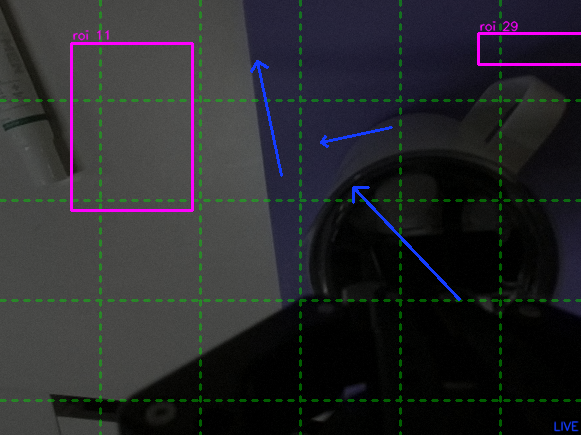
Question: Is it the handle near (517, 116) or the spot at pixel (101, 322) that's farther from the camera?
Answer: Probably the spot at pixel (101, 322).

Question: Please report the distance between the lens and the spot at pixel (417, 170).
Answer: The spot at pixel (417, 170) sits about 166 millimeters away.

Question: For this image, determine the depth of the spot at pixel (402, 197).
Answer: Estimated at 173 millimeters.

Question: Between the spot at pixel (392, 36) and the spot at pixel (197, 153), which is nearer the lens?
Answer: That would be the spot at pixel (392, 36).

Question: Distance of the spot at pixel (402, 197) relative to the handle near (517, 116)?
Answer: The distance is about 46 millimeters.

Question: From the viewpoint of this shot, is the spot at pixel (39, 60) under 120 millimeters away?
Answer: no

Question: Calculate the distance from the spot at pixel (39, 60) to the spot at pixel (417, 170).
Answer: Looks like 227 millimeters.

